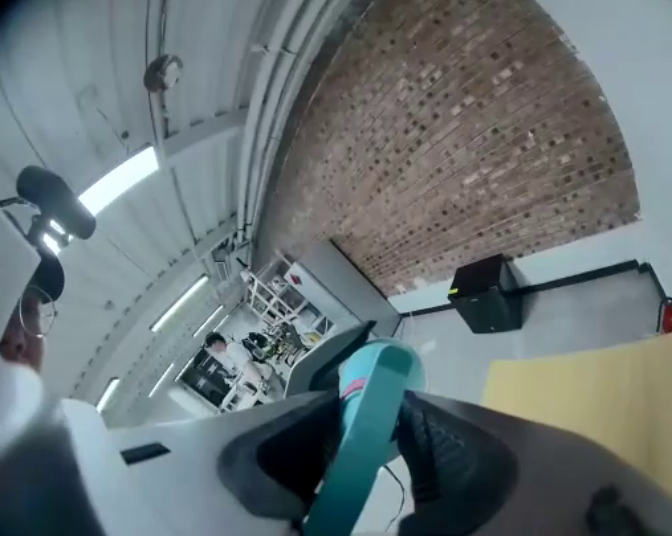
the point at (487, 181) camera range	1.09 m
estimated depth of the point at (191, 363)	5.00 m
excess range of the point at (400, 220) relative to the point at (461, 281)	0.35 m
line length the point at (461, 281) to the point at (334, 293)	1.36 m
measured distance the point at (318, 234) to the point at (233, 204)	1.49 m
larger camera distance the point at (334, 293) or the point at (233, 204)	the point at (233, 204)
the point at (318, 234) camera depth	2.61 m
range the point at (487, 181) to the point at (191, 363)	7.41 m
